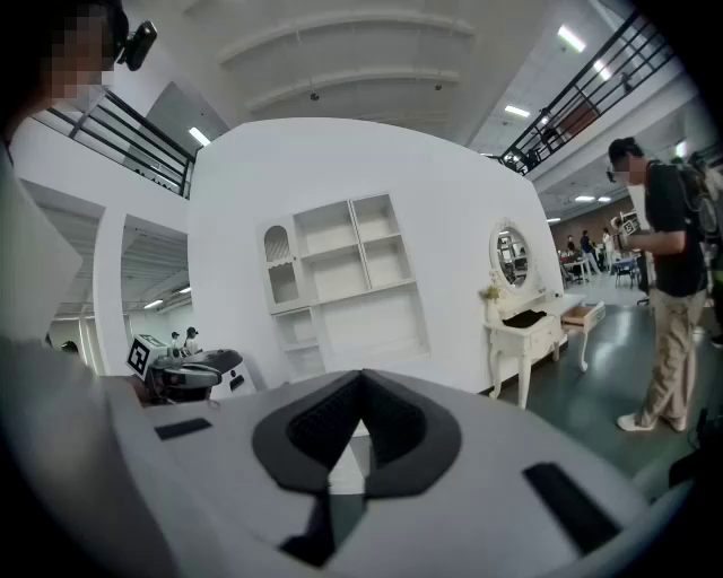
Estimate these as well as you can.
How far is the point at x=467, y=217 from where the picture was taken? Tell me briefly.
It's roughly 127 centimetres from the lens.
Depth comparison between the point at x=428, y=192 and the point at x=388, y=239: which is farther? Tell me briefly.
The point at x=428, y=192, I'd say.
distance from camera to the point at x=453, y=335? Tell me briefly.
About 126 centimetres from the camera.
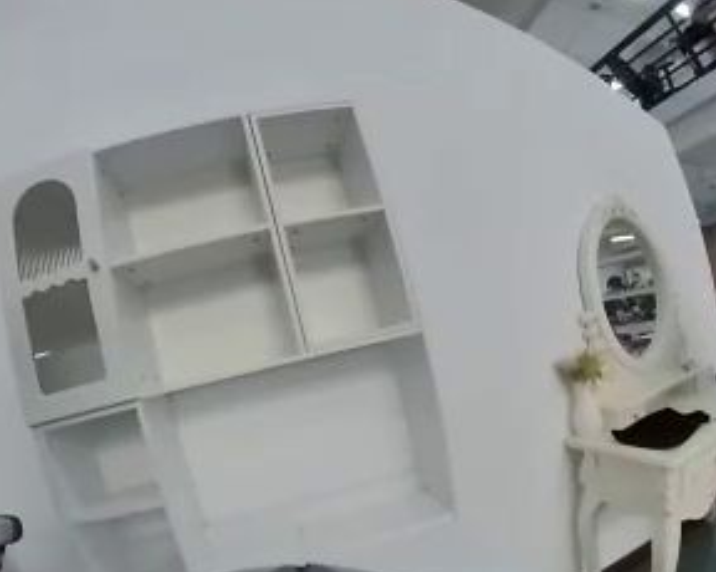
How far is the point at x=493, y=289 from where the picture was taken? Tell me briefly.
It's roughly 126 centimetres from the lens.
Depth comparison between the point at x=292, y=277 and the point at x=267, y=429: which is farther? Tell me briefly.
The point at x=267, y=429, I'd say.
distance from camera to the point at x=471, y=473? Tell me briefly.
About 112 centimetres from the camera.
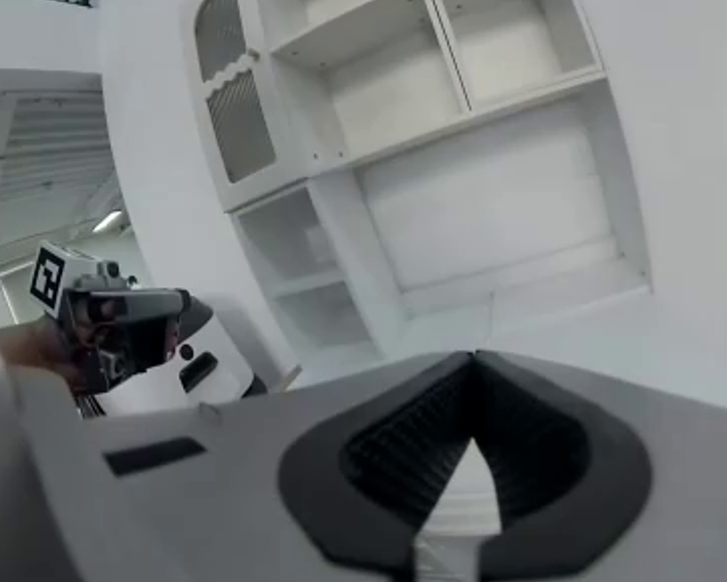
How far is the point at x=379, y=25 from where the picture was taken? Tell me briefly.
It's roughly 57 centimetres from the lens.
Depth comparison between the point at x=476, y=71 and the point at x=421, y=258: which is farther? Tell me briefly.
The point at x=421, y=258, I'd say.
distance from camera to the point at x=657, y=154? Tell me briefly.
About 50 centimetres from the camera.
